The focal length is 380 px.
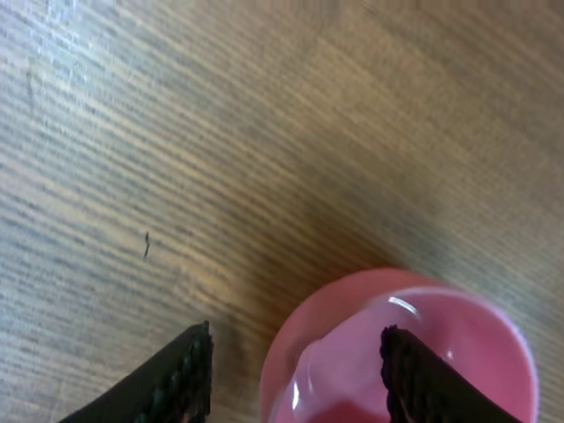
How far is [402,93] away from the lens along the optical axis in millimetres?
115

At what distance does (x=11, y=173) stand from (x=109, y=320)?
0.046m

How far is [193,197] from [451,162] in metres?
0.082

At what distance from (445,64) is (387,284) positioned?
0.071 meters

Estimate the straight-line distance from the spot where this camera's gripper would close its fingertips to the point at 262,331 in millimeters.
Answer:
24

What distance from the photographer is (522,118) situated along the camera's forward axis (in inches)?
4.84

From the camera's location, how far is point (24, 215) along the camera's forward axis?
4.02 inches

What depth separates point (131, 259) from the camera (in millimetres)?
108

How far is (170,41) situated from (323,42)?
42mm

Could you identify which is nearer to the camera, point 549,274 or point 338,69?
point 338,69

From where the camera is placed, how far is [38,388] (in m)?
0.108

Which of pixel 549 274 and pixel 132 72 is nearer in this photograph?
pixel 132 72

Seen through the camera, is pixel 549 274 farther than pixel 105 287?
Yes

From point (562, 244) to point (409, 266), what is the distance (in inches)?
2.43

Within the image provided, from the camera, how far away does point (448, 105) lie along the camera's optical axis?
11.8 cm

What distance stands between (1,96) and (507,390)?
6.07 inches

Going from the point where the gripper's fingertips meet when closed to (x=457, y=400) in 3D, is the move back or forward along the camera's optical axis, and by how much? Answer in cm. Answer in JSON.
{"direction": "back", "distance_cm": 3.6}

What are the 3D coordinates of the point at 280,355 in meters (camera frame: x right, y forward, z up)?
(0.000, 0.110, -0.041)

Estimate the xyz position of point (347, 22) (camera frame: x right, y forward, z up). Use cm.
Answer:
(1.9, 11.0, 5.5)

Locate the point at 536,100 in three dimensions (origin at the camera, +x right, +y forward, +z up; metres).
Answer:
(0.086, 0.123, 0.038)

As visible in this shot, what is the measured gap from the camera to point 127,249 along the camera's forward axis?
107mm

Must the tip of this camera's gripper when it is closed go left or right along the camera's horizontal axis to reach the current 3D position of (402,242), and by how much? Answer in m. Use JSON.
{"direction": "right", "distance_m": 0.034}

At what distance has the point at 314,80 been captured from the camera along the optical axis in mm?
110

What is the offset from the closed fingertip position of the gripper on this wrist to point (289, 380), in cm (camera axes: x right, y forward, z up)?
(-0.3, 1.0, -1.3)

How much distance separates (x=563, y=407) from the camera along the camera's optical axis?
141mm
